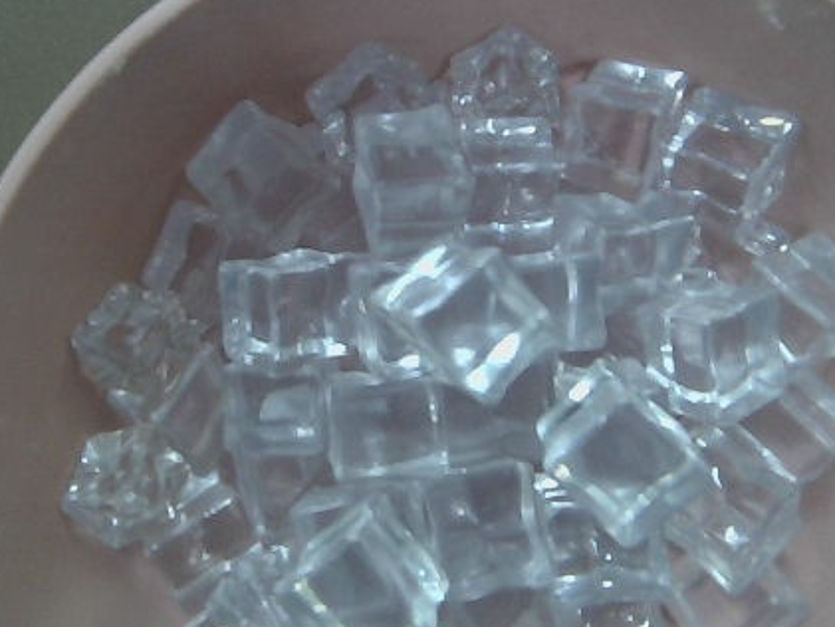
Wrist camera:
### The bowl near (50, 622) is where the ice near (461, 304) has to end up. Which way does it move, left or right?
left

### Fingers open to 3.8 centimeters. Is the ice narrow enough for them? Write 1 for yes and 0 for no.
1

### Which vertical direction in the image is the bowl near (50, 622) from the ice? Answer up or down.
down

